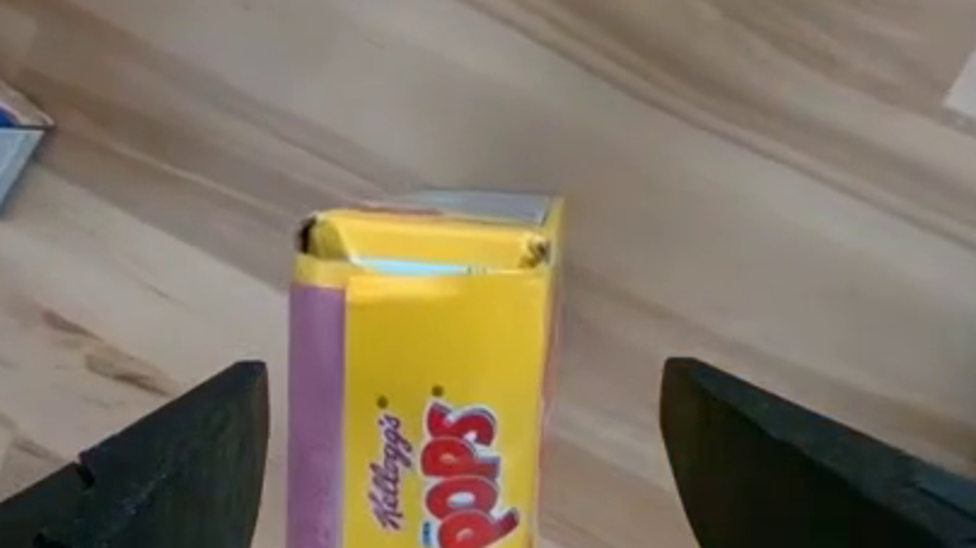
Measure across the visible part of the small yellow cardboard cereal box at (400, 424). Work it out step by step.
Actual size ≈ 3.9 cm
Edges: (289, 416), (540, 436)
Apparent size = √((540 - 289)² + (436 - 416)²) = 252 px
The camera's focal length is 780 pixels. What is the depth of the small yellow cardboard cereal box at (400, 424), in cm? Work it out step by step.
Depth = focal length · actual size / apparent size = 780 · 3.9 / 252 = 12.1 cm
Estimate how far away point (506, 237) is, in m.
0.115
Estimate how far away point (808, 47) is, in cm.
21.6
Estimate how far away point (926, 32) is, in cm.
21.0
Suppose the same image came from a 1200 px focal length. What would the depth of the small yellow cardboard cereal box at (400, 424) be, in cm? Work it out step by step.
Depth = focal length · actual size / apparent size = 1200 · 3.9 / 252 = 18.6 cm
